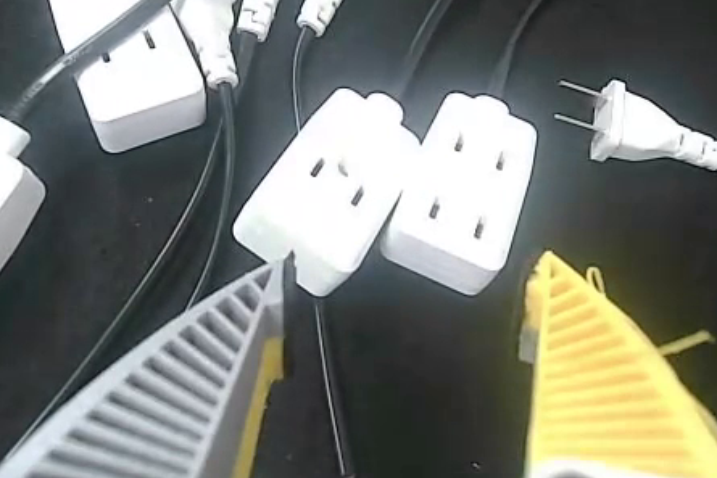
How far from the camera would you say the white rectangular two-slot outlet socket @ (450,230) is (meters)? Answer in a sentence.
From where the picture was taken, the white rectangular two-slot outlet socket @ (450,230) is about 0.181 m away.

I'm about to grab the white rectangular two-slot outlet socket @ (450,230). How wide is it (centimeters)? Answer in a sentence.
The estimated width of the white rectangular two-slot outlet socket @ (450,230) is 2.9 cm.

